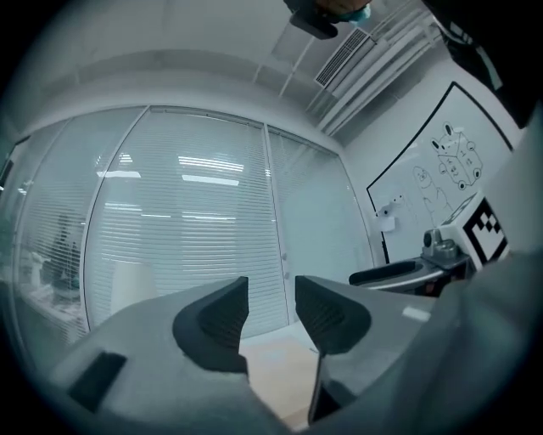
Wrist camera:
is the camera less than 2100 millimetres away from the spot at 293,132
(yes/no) Yes.
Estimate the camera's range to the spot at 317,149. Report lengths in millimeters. 1365 millimetres.
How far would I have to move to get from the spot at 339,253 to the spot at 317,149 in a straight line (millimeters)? 1156 millimetres.
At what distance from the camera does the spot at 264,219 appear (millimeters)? 756 millimetres.
